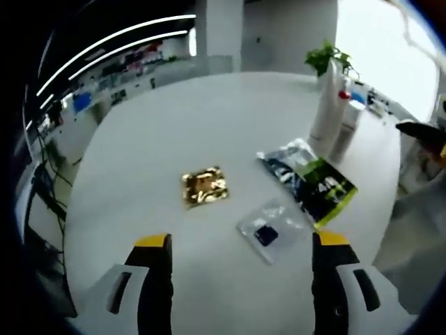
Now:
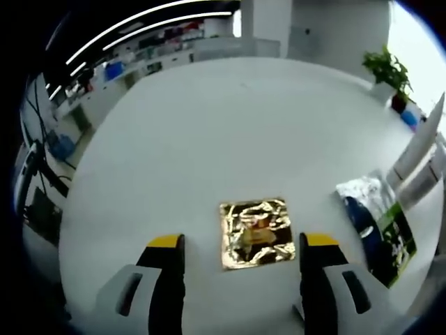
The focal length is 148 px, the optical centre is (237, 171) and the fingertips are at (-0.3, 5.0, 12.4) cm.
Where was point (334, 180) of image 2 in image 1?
[259, 151]
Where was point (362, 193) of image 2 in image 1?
[280, 155]
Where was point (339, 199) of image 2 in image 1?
[262, 161]
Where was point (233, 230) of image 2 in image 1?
[190, 187]
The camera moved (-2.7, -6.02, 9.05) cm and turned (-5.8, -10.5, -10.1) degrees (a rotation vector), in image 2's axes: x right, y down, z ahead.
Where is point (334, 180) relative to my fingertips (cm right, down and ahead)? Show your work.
Same point in image 1: (259, 151)
Lens distortion: too large to triangulate
Estimated depth ≈ 15.5 cm
Right of the camera ≈ 12.1 cm
Down from the camera ≈ 1.1 cm
From the fingertips = (right, down, depth) − fingertips = (12.1, 1.1, 15.5) − (-0.3, 5.0, 12.4) = (12.4, -3.9, 3.1) cm
If I closed now, would that point be between the fingertips? no
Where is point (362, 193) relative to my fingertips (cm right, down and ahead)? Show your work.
Same point in image 1: (280, 155)
Lens distortion: too large to triangulate
Estimated depth ≈ 13.7 cm
Right of the camera ≈ 16.0 cm
Down from the camera ≈ 2.8 cm
From the fingertips = (right, down, depth) − fingertips = (16.0, 2.8, 13.7) − (-0.3, 5.0, 12.4) = (16.3, -2.2, 1.3) cm
If I closed now, would that point be between the fingertips? no
